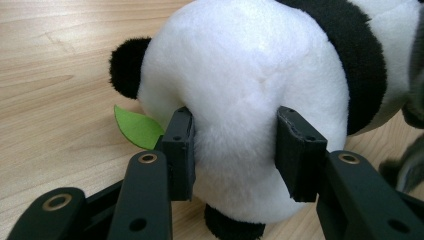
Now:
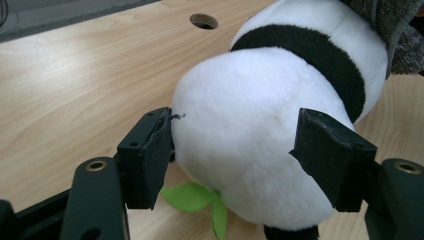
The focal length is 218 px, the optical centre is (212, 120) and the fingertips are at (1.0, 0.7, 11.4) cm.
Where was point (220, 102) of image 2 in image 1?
[202, 37]
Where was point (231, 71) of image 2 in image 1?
[232, 7]
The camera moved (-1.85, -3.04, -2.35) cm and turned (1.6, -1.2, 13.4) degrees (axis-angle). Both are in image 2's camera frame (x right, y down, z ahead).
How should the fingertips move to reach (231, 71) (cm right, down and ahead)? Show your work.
Same point in image 1: (232, 7)
Lens distortion: small
With the camera's turn undone = (232, 7) rotated by (-1.6, 1.2, -13.4) degrees = (211, 12)
Shift in y = 12 - 71 = -59 px
Pixels from centre = 12 - 120 = -108 px
Depth = (focal length · move down - pixels from centre · move ahead) / shift = (218 · (-3.04) - (-108) · (-2.35)) / (-59) = (-662.72 - 253.8) / (-59) = -916.52 / (-59) = 15.5 cm
Right of the camera = (x - centre x) · depth / focal length = (231 - 212) · 15.5 / 218 = 1.4 cm
Down from the camera = (y - centre y) · depth / focal length = (71 - 120) · 15.5 / 218 = -3.5 cm
Offset = (right, down, depth) - fingertips = (1.4, -3.5, 15.5) - (1.0, 0.7, 11.4) = (0.4, -4.2, 4.1) cm
Would the fingertips close on that exact spot? no
